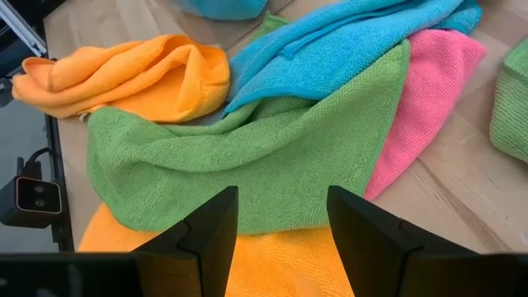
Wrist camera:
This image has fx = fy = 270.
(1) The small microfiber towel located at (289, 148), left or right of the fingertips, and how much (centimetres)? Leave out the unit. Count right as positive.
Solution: +1.2
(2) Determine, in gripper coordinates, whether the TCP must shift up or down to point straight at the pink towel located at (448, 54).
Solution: up
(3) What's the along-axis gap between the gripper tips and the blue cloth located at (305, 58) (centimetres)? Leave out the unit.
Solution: 12.5
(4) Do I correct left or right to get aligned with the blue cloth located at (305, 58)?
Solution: right
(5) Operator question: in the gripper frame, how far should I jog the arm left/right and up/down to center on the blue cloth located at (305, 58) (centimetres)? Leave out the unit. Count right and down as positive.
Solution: [+2.4, -4.9]
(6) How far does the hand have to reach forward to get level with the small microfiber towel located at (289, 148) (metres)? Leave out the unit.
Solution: 0.104
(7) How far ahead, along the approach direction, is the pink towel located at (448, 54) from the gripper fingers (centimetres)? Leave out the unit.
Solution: 10.6
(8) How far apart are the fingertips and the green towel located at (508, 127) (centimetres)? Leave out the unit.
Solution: 17.2
